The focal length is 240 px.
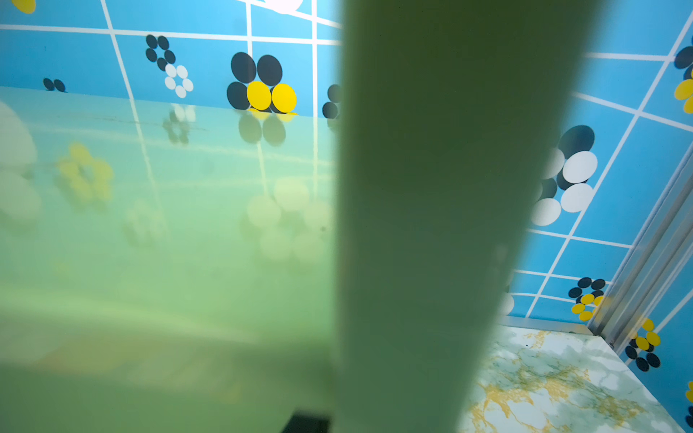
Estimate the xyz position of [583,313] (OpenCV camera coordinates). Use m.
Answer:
(0.373, 0.167, 0.415)

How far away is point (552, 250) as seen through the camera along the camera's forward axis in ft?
1.235

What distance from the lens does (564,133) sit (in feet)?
1.016

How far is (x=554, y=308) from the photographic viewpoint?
415mm

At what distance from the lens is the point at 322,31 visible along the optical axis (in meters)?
0.287

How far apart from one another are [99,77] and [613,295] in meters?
0.808

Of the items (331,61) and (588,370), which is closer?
(331,61)

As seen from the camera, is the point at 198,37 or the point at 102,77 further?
the point at 102,77

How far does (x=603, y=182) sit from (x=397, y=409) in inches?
16.53

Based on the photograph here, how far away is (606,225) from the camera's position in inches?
13.90

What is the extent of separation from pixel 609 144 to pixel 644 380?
34.1 centimetres

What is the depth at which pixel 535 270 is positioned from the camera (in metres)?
0.391

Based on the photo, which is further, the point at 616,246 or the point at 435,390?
the point at 616,246

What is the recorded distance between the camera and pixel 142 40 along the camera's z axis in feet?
0.995

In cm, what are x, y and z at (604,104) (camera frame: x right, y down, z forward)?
(28.8, -12.0, 29.2)

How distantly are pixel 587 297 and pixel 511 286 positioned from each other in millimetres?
126

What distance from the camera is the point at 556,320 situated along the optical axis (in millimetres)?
424

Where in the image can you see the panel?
[431, 187]
